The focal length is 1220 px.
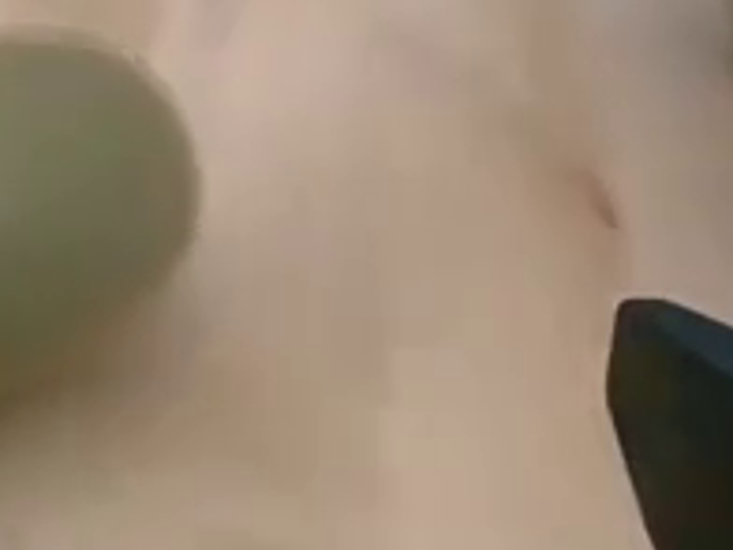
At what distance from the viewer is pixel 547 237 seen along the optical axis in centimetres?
23.4

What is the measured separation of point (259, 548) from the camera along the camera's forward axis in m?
0.180

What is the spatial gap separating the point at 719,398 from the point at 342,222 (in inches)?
5.34

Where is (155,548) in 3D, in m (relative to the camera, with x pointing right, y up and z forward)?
(-0.031, -0.039, 0.176)

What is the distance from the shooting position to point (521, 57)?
0.270m

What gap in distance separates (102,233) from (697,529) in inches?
3.83

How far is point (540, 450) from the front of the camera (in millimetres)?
203

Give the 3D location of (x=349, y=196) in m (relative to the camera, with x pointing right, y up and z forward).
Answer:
(-0.004, 0.015, 0.230)

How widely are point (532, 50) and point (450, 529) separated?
0.123 metres

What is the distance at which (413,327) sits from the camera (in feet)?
0.700

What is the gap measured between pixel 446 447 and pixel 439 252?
41 mm

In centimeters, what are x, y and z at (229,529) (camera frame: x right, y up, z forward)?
(-2.0, -3.7, 18.1)

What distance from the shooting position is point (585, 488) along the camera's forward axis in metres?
0.200

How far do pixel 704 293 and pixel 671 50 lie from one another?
74 millimetres

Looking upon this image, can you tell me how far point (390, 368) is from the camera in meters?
0.206

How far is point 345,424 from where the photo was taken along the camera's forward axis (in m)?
0.197

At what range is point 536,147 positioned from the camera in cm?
25.1
